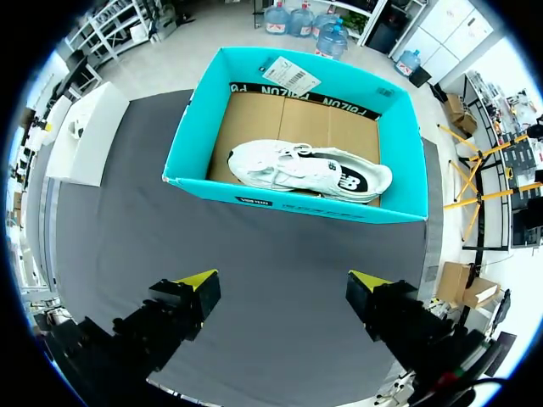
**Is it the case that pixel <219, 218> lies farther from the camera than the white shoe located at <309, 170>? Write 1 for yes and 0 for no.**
1

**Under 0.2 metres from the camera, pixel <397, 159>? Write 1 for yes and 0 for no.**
0

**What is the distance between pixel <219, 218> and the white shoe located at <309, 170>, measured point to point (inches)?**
8.0 inches

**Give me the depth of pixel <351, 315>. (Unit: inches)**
13.7 inches

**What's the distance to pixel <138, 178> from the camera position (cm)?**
33.5 centimetres

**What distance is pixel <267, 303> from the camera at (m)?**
0.336 metres

